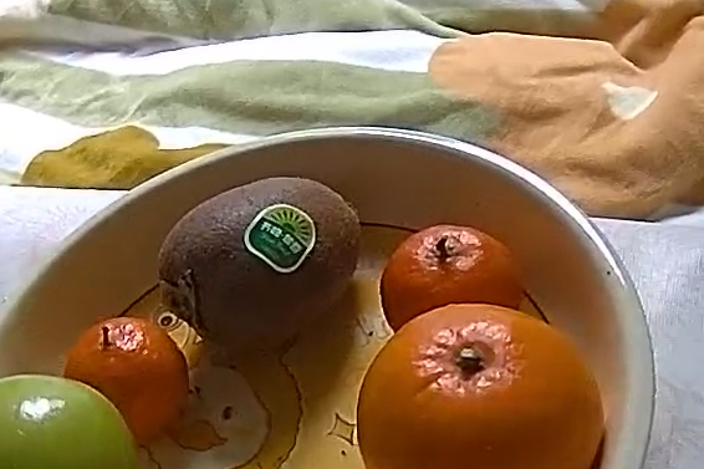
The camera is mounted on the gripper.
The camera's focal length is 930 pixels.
If the arm reached for the image centre instead of the green apple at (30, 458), which way would it need to shift to reach the green apple, right or left? Answer: left
If I put my fingers on the left side of the kiwi, from the camera's view, are they between the kiwi and the green apple? Answer: yes
If your eyes travel down the frame, which of the kiwi or the green apple is the final one they meet? Answer: the green apple
